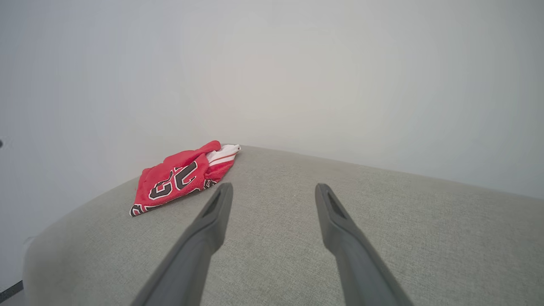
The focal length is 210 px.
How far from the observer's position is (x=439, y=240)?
0.234m

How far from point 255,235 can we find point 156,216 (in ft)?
0.617

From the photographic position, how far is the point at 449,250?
22.2 centimetres

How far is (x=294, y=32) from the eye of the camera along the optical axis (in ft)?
1.824

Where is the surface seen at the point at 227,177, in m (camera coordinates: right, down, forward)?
(-0.088, 0.052, 0.427)

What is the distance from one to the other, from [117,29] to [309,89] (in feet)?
2.452

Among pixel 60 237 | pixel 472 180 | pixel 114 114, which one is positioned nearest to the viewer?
pixel 60 237

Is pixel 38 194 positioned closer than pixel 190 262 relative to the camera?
No

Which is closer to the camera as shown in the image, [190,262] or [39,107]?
[190,262]

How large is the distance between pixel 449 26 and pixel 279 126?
1.574 feet

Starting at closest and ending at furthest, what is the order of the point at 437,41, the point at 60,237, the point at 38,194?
the point at 60,237 → the point at 437,41 → the point at 38,194

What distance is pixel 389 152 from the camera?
0.554 metres

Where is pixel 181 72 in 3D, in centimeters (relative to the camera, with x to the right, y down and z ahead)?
(-35.5, -31.9, 83.4)

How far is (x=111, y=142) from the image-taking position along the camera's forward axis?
80.1cm

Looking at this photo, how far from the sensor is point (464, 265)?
204mm

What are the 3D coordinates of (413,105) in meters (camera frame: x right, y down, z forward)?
(0.336, -0.110, 0.483)

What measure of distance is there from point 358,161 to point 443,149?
0.665ft

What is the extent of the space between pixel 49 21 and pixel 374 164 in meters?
1.037

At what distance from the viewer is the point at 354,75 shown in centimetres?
52.5

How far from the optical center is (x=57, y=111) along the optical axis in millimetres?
656

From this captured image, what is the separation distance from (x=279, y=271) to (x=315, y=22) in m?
0.550

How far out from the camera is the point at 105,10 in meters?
0.663

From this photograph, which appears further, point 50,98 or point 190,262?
point 50,98
